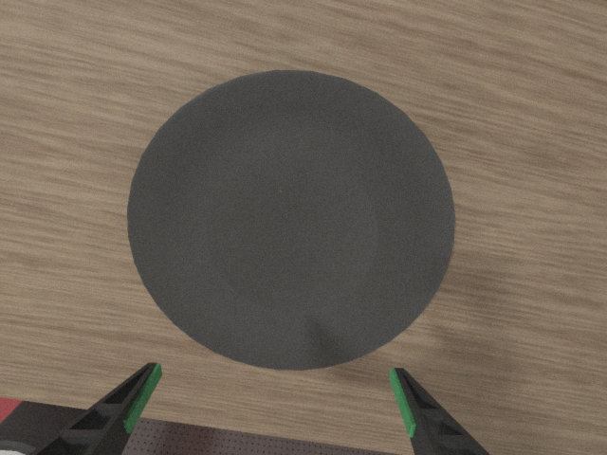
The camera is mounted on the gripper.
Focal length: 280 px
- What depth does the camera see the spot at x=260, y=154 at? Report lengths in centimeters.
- Roughly 19.2 centimeters.
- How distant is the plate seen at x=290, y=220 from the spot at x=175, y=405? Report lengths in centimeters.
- Roughly 24.0 centimeters.
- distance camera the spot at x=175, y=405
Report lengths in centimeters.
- Roughly 29.1 centimeters.
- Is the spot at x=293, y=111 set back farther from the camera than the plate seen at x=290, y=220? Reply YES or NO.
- NO.
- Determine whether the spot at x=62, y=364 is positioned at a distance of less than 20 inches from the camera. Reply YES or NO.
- YES.
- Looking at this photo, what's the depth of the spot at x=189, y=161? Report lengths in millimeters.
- Roughly 186 millimeters.
